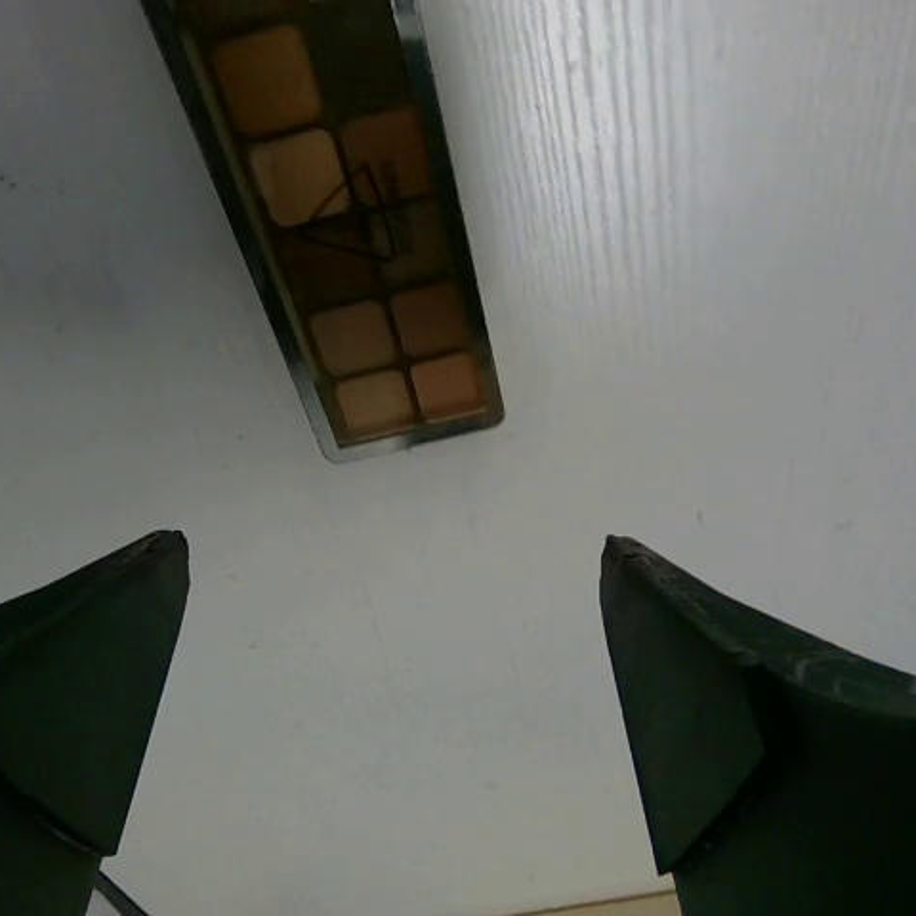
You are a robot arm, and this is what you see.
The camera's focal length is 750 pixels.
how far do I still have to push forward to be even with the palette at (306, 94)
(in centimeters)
8.1 centimeters
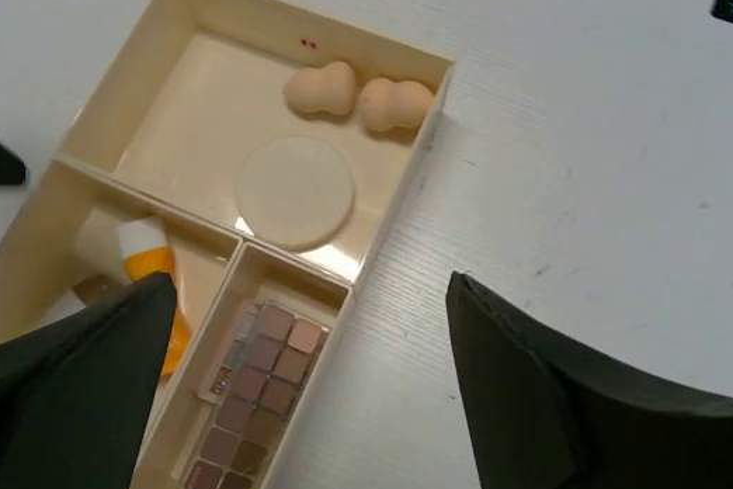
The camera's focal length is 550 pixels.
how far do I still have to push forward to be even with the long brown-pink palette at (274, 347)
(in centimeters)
8.3 centimeters
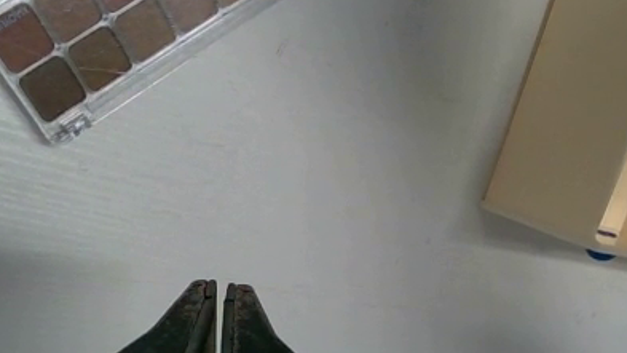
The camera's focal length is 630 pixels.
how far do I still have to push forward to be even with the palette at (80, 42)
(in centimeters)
11.4 centimeters
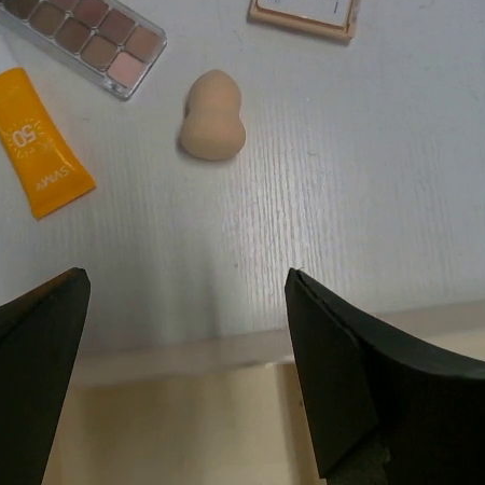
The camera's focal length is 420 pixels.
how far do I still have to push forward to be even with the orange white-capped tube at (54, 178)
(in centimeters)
11.2 centimeters
